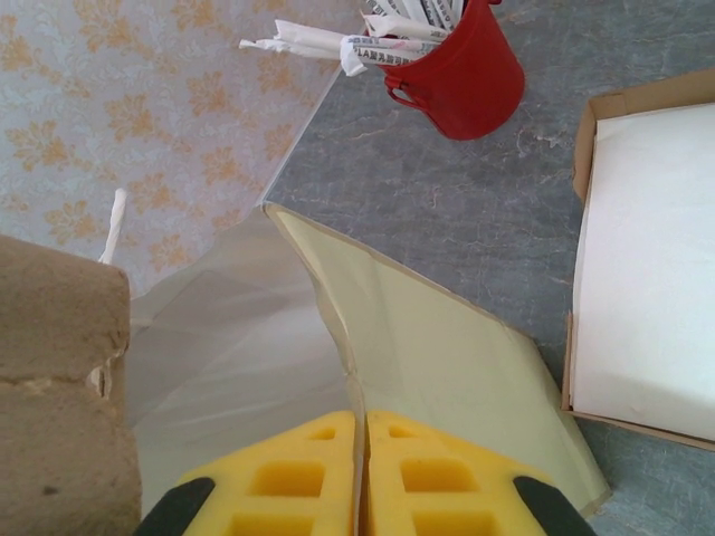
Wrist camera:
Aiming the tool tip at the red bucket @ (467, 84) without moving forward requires 82 millimeters to the right and 50 millimeters up.
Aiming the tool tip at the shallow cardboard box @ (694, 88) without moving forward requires 203 millimeters to the right and 53 millimeters up.
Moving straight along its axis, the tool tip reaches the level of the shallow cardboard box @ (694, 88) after 217 millimeters.
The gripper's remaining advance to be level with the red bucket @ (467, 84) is 300 millimeters.
